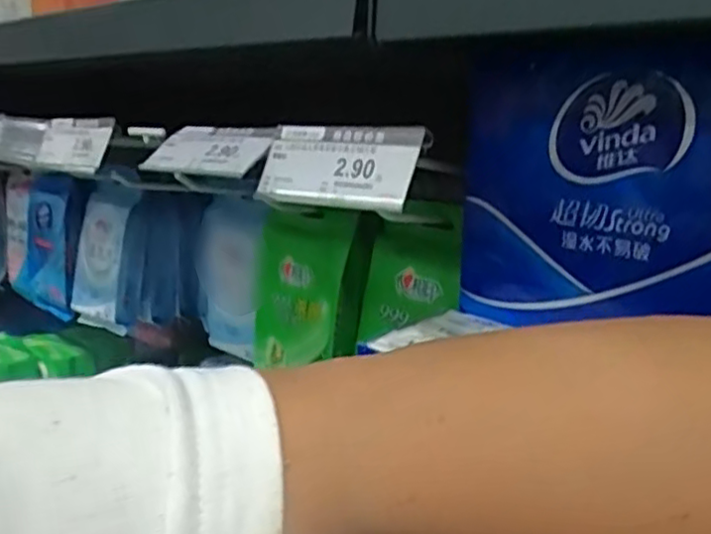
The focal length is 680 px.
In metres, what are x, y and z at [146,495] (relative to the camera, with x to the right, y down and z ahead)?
(-0.045, 0.050, 0.147)

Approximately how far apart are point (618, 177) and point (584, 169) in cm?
1.7

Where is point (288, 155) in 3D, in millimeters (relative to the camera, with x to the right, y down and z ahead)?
(-37, -62, 375)

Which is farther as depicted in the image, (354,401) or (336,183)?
(336,183)

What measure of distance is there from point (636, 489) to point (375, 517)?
6.4 cm

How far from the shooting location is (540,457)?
0.17m

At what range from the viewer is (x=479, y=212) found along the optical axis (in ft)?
1.19

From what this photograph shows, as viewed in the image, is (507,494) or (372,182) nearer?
(507,494)

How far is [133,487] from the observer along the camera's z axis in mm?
148

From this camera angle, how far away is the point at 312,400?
179mm

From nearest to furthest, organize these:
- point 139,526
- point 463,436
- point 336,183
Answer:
1. point 139,526
2. point 463,436
3. point 336,183

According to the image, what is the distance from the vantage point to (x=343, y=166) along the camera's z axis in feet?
1.13

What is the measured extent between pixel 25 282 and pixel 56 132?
235 millimetres

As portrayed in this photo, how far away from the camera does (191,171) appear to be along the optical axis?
0.41 m

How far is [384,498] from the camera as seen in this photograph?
0.16m

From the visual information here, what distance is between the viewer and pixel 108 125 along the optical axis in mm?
492

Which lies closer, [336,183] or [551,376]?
[551,376]

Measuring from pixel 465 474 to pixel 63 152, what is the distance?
484 mm

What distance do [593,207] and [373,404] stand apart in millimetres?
195

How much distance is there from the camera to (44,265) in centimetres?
68.1

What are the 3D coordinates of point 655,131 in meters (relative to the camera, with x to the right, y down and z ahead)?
(0.132, -0.060, 0.300)

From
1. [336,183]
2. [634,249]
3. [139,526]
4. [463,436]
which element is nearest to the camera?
[139,526]

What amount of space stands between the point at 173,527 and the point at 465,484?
6.8cm
